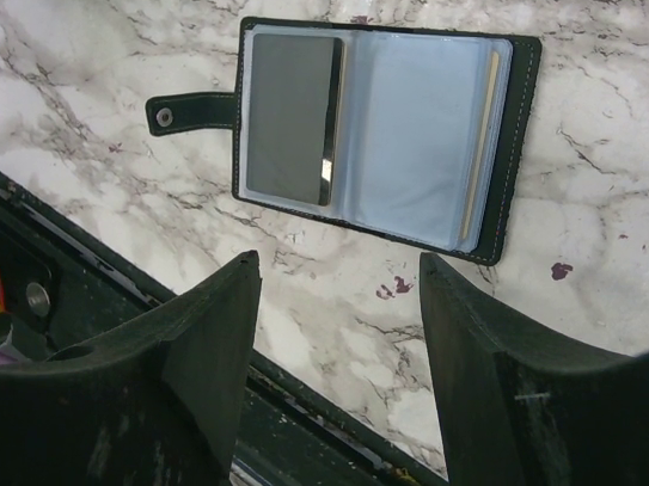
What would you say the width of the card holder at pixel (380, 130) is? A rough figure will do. 99 millimeters wide.
